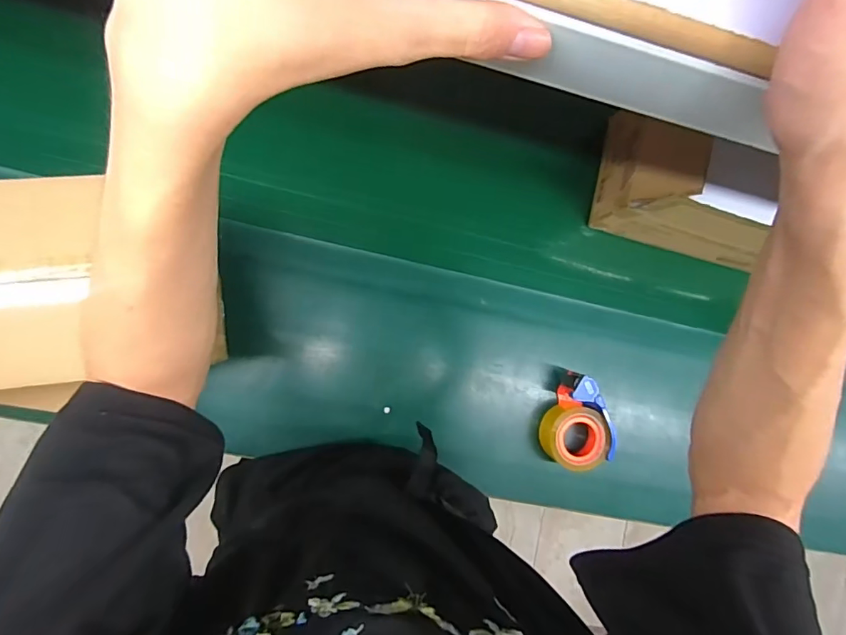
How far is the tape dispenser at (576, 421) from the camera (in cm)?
75.1
